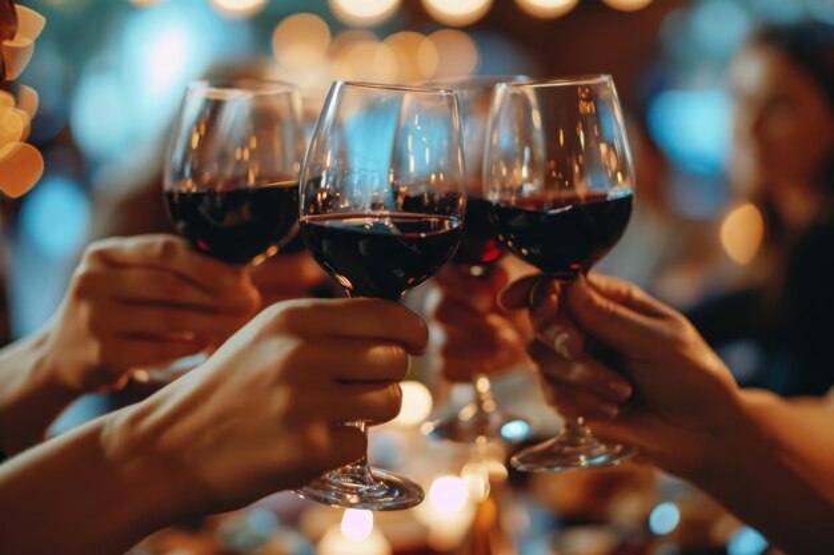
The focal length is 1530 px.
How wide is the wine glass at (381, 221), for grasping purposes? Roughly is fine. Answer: About 8 cm.
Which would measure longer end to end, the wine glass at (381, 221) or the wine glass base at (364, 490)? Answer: The wine glass.
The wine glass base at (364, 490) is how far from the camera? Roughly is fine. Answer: About 77 cm.
